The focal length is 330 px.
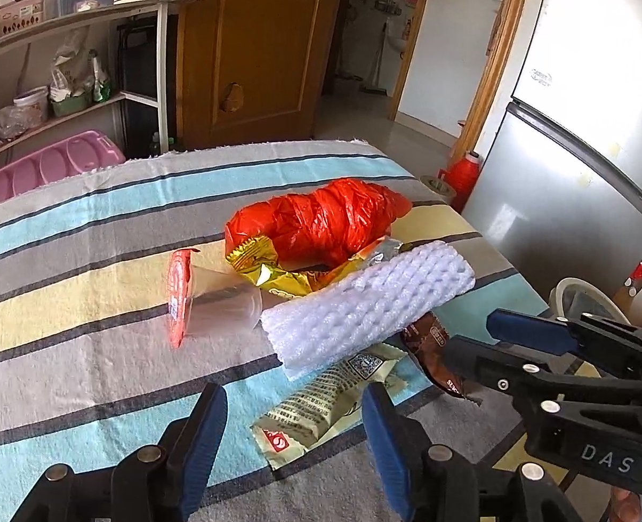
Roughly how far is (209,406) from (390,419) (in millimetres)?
57

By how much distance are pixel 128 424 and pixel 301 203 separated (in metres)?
0.151

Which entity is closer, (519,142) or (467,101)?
(519,142)

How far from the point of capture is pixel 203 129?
1.090 meters

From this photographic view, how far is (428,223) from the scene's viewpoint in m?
0.287

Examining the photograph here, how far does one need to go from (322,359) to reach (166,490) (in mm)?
86

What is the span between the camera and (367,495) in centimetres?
11.4

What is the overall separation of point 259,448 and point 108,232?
184 mm

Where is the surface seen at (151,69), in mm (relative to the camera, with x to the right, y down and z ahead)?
(-533, -656, 841)

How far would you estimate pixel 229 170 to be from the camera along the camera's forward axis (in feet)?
0.956

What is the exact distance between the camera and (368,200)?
19.6 cm

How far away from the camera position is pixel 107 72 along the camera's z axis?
82.3 centimetres

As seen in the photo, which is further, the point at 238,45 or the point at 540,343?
the point at 238,45

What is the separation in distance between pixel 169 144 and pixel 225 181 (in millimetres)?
865

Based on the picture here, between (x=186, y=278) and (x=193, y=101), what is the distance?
1.098 metres

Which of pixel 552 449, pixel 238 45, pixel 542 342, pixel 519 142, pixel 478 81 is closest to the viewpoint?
pixel 552 449

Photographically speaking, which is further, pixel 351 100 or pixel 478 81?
pixel 351 100

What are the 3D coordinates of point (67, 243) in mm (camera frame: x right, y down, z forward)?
(-183, -19, 187)

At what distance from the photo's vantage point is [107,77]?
80.9 centimetres

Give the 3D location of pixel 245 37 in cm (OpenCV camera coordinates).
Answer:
(-25.4, -83.3, 97.6)

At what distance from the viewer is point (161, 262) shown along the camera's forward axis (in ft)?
0.626

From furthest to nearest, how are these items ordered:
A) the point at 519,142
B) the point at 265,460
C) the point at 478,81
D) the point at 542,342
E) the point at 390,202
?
the point at 478,81 → the point at 519,142 → the point at 390,202 → the point at 542,342 → the point at 265,460

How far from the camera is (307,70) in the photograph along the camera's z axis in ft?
4.396
